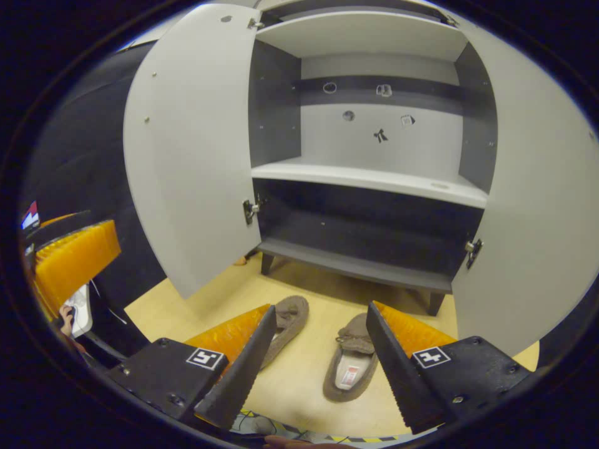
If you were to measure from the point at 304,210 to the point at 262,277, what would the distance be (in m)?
0.28

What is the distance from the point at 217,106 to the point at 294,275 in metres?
0.52

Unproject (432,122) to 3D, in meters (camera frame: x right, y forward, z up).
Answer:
(0.359, 0.394, 0.328)

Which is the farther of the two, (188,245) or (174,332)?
(174,332)

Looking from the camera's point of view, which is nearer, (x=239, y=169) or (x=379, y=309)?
(x=379, y=309)

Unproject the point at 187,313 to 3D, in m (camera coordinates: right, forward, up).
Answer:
(-0.347, 0.480, -0.298)

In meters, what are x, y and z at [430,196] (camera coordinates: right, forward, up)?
(0.200, 0.256, 0.051)

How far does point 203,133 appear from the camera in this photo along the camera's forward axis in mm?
282

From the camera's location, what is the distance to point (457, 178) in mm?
387

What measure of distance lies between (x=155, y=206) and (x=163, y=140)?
11.2 centimetres

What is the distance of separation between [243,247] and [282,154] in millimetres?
313

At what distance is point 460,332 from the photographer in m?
0.18

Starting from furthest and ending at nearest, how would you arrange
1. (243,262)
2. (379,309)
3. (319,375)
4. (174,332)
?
(243,262) > (174,332) > (319,375) > (379,309)

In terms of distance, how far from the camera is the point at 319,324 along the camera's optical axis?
1.283 ft

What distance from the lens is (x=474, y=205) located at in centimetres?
22.2

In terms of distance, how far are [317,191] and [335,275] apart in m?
0.30

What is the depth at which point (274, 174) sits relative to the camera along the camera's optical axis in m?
0.39

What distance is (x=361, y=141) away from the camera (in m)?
0.53

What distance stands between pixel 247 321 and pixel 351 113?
0.62 m

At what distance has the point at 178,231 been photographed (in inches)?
11.52

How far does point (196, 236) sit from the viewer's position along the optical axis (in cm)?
33.2

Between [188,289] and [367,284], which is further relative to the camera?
[367,284]

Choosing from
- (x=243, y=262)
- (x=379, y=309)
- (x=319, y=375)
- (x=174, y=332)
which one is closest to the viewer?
(x=379, y=309)
